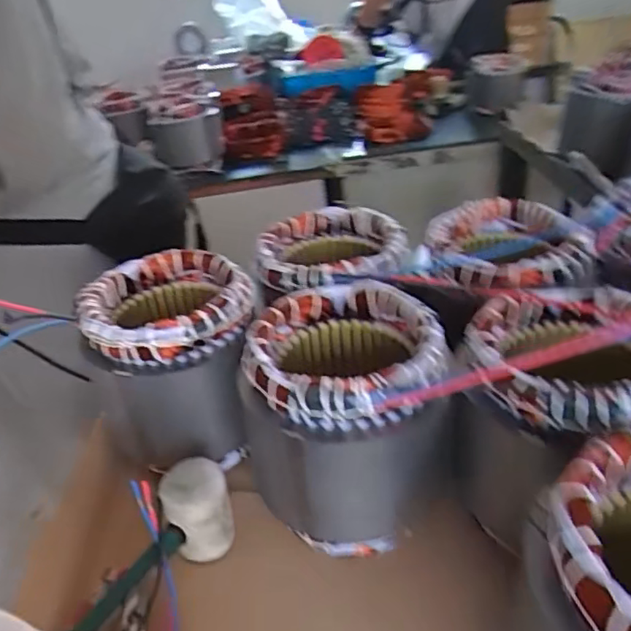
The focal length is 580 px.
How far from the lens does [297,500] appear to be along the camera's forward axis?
1.421 ft

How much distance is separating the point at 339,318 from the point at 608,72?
714 mm

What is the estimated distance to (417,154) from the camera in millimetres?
1339

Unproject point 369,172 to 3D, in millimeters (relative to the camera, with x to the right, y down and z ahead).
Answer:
(123, -326, 1333)

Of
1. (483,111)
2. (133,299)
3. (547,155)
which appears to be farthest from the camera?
(483,111)

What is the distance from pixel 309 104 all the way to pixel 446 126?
1.289ft

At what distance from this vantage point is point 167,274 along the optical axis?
54.0 centimetres

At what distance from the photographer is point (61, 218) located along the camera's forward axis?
669 millimetres

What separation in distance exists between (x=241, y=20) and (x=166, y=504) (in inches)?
75.24

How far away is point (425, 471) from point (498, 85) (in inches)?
53.79

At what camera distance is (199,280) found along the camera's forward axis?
54.6 centimetres

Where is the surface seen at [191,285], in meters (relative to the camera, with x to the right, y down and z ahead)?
(-0.116, -0.028, 0.548)

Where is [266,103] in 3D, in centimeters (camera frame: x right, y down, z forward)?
(-13.3, -57.2, 157.1)

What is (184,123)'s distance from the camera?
1324 millimetres

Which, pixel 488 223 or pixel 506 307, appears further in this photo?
pixel 488 223

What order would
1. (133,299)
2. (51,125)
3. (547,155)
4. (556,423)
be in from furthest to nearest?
(547,155) > (51,125) > (133,299) > (556,423)

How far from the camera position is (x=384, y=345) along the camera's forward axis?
45.4cm

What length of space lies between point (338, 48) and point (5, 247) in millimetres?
1487

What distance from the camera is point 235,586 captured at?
437 millimetres

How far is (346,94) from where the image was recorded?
1596 mm

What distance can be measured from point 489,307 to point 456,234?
161 millimetres

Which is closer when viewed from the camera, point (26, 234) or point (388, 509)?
point (388, 509)

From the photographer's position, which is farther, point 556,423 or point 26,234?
point 26,234
